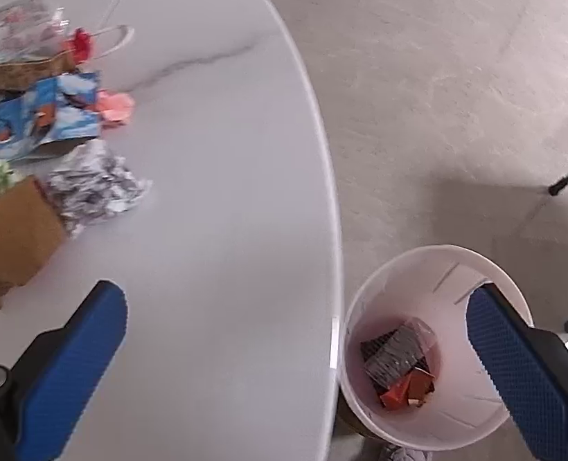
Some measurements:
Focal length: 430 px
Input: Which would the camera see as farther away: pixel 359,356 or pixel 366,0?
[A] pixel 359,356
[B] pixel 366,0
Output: [B]
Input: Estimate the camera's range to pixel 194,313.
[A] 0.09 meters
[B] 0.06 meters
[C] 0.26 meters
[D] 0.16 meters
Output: [C]
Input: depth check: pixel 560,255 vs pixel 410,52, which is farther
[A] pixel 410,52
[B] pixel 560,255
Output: [A]
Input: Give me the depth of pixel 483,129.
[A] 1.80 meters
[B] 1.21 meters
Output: [B]
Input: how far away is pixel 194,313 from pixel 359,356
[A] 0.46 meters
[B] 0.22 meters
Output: [A]
